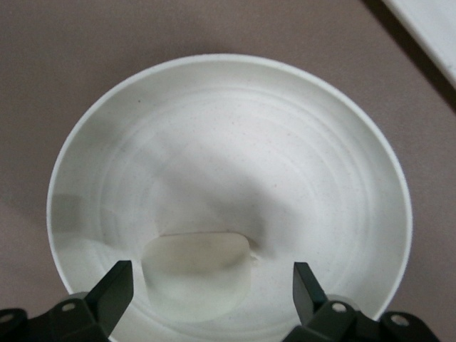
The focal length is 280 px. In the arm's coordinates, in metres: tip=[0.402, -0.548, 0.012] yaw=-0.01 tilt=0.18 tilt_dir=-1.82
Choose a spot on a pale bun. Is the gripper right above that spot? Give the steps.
Pale bun: pixel (198, 274)
Going straight down, the gripper lands at: (212, 278)
Offset right in the image ≈ -0.007 m
Offset up in the image ≈ 0.007 m
Image right, in the arm's axes = (cos(yaw), sin(yaw)) = (cos(-0.01), sin(-0.01)) = (1.000, -0.010)
Image up, in the arm's axes = (-sin(yaw), cos(yaw)) = (0.010, 1.000)
Move = offset right · image right + offset up · image up = -0.007 · (1.000, -0.010) + 0.007 · (0.010, 1.000) = (-0.007, 0.007) m
Goal = tip + move = (0.402, -0.548) + (-0.007, 0.007) = (0.395, -0.541) m
Distance to move = √((-0.007)² + 0.007²) = 0.010 m
Lined up (within 0.02 m)? 0.010 < 0.02, so yes
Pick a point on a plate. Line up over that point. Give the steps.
Plate: pixel (234, 135)
Going straight down, the gripper lands at: (212, 278)
Offset right in the image ≈ 0.014 m
Offset up in the image ≈ 0.083 m
Image right, in the arm's axes = (cos(yaw), sin(yaw)) = (cos(-0.01), sin(-0.01)) = (1.000, -0.010)
Image up, in the arm's axes = (-sin(yaw), cos(yaw)) = (0.010, 1.000)
Move = offset right · image right + offset up · image up = 0.014 · (1.000, -0.010) + 0.083 · (0.010, 1.000) = (0.015, 0.083) m
Goal = tip + move = (0.402, -0.548) + (0.015, 0.083) = (0.417, -0.465) m
Distance to move = √(0.015² + 0.083²) = 0.084 m
Lined up before the move (within 0.02 m)? 0.084 ≥ 0.02, so no
